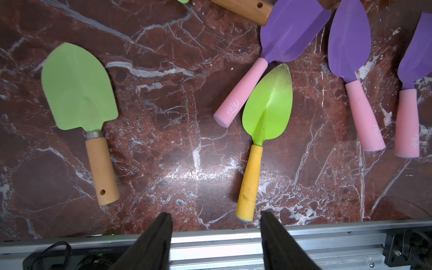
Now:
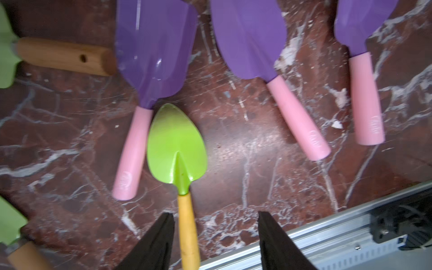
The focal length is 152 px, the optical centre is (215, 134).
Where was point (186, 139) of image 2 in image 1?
[280, 99]
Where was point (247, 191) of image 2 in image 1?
[301, 169]
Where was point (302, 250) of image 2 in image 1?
[325, 251]
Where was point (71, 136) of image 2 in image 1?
[195, 61]
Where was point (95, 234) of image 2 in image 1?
[162, 158]
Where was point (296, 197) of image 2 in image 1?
[336, 191]
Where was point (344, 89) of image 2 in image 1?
[391, 112]
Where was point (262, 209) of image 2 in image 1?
[307, 192]
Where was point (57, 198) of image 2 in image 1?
[152, 107]
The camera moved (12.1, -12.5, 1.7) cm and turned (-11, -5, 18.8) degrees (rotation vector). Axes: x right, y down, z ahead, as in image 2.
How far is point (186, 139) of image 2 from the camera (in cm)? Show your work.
Same point in image 1: (280, 99)
Lens distortion: small
Without the rotation = (280, 99) rotated by (11, 5, -18.8) degrees = (280, 40)
Disparity in y = 40 − 139 = -99 px
Pixels from centre = 40 − 134 = -94 px
Depth = (focal length × move down − pixels from centre × move ahead) ÷ disparity = (152 × (-12.5) − (-94) × 1.7) ÷ (-99) = (-1900 − (-159.8)) ÷ (-99) = -1740.2 ÷ (-99) = 17.6 cm
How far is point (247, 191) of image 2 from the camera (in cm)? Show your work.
Same point in image 1: (301, 169)
Lens distortion: small
Without the rotation = (301, 169) rotated by (11, 5, -18.8) degrees = (321, 108)
Disparity in y = 108 − 191 = -83 px
Pixels from centre = 108 − 134 = -26 px
Depth = (focal length × move down − pixels from centre × move ahead) ÷ disparity = (152 × (-12.5) − (-26) × 1.7) ÷ (-83) = (-1900 − (-44.2)) ÷ (-83) = -1855.8 ÷ (-83) = 22.4 cm
